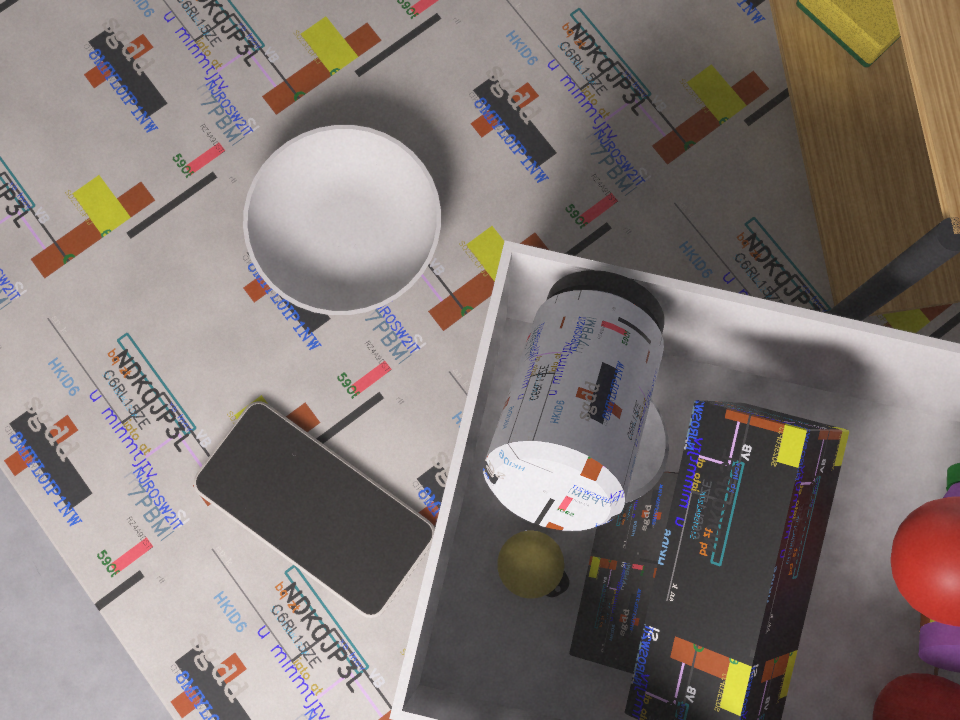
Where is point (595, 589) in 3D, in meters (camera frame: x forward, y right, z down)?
(0.749, 0.071, 0.141)

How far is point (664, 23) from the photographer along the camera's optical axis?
2.859 ft

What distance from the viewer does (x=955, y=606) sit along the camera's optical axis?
667mm

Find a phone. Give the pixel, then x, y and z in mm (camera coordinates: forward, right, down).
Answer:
(315, 509), at (801, -108, 99)

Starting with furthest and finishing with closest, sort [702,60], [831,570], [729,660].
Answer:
[702,60], [831,570], [729,660]

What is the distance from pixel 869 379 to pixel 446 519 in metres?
0.296

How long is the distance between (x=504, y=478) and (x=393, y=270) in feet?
0.862

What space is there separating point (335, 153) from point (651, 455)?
30.9cm

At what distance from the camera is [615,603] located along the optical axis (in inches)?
28.77

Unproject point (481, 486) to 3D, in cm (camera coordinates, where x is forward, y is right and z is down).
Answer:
(80.9, 0.1, 8.4)

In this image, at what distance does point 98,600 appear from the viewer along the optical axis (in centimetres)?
79.9

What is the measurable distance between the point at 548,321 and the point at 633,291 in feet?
0.164

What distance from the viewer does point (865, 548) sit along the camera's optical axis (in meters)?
0.800

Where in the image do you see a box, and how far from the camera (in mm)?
[736, 565], 650 mm

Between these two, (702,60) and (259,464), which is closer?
(259,464)

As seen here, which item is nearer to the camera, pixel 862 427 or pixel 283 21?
pixel 862 427

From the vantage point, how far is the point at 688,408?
81.8 centimetres

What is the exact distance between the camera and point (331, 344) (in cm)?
83.0

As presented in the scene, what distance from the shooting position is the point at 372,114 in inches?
33.84
